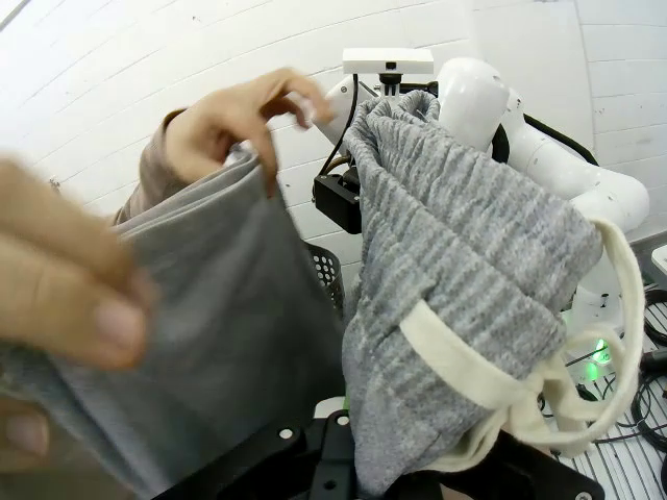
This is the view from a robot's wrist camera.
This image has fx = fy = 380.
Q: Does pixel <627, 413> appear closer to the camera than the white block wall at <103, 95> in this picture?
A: Yes.
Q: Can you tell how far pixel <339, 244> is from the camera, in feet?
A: 6.2 feet.
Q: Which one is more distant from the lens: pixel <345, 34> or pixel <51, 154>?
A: Pixel <51, 154>.
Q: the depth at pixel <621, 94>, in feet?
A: 4.7 feet.
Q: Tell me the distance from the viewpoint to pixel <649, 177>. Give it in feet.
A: 5.2 feet.
